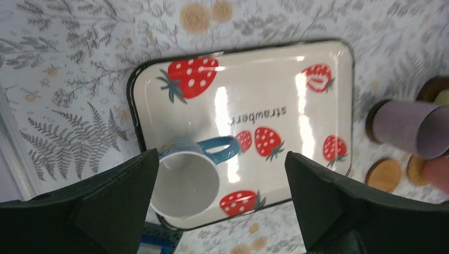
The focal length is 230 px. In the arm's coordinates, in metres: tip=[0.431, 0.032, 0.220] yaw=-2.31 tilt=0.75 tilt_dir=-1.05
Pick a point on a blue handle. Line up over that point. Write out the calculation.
Blue handle: pixel (220, 156)
Spot straight below the gripper: (187, 120)
Gap right in the picture: about 0.028 m
Gap up in the picture: about -0.032 m
Picture right, in the arm's axes = (cos(yaw), sin(yaw)) = (cos(-2.31), sin(-2.31)) = (-0.674, -0.739)
Picture up, in the arm's axes = (-sin(yaw), cos(yaw)) = (0.739, -0.674)
Move = gap right * picture right + gap up * picture up = 0.028 * (-0.674, -0.739) + (-0.032) * (0.739, -0.674) = (-0.043, 0.001) m
Goal = tip + move = (0.431, 0.032) + (-0.043, 0.001) = (0.388, 0.033) m
Length of the move = sqrt((-0.043)^2 + 0.001^2) = 0.043 m
Lined up already (within 0.02 m)? 0.043 >= 0.02, so no
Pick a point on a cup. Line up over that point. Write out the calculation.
Cup: pixel (407, 124)
Spot straight below the gripper: (187, 120)
Gap right in the picture: about 0.337 m
Gap up in the picture: about -0.007 m
Picture right, in the arm's axes = (cos(yaw), sin(yaw)) = (cos(-2.31), sin(-2.31)) = (-0.674, -0.739)
Picture up, in the arm's axes = (-sin(yaw), cos(yaw)) = (0.739, -0.674)
Move = gap right * picture right + gap up * picture up = 0.337 * (-0.674, -0.739) + (-0.007) * (0.739, -0.674) = (-0.232, -0.244) m
Goal = tip + move = (0.431, 0.032) + (-0.232, -0.244) = (0.199, -0.212) m
Length of the move = sqrt((-0.232)^2 + (-0.244)^2) = 0.337 m
Lined up already (within 0.02 m)? 0.337 >= 0.02, so no
